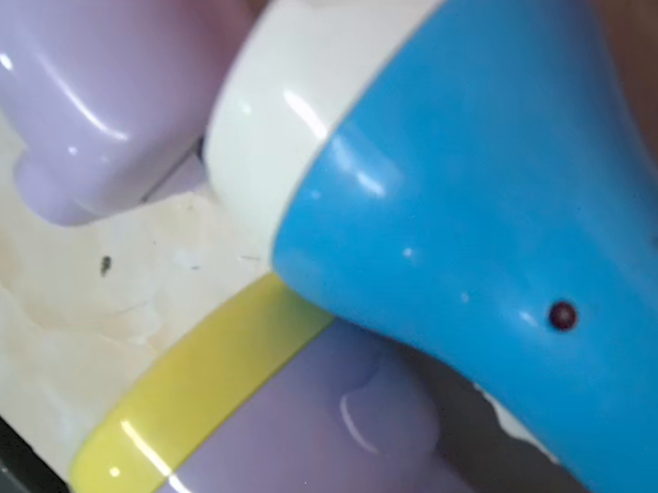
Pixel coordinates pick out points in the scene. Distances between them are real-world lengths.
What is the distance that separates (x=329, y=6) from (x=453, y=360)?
0.112 ft

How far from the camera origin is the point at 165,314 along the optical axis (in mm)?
131

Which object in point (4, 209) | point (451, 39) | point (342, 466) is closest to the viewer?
point (451, 39)

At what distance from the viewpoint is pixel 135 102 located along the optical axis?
87 millimetres

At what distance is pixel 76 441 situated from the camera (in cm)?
14.6

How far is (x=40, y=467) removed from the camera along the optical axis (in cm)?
15.2

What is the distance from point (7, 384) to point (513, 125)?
133 mm

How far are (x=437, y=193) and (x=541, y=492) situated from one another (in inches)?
2.64

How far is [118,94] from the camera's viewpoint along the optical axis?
87 millimetres

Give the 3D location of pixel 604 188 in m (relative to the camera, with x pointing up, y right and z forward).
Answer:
(0.005, 0.027, 0.058)

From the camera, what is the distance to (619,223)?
5.7cm

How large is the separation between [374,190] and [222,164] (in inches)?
0.68

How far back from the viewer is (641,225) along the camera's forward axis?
0.189 feet

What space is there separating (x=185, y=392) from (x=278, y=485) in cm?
1.5

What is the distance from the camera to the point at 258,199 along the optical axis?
6.7 centimetres

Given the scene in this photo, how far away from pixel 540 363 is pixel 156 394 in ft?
0.148

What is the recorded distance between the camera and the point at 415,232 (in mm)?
60

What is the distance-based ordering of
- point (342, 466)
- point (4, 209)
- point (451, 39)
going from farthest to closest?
point (4, 209) → point (342, 466) → point (451, 39)

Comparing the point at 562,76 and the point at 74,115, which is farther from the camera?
the point at 74,115

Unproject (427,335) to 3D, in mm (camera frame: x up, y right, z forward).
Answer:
(-9, 11, 66)

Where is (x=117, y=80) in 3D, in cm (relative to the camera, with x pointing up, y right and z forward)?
(1.8, -2.4, 8.7)

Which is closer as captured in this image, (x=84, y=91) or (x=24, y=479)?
(x=84, y=91)

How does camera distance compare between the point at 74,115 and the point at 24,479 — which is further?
the point at 24,479
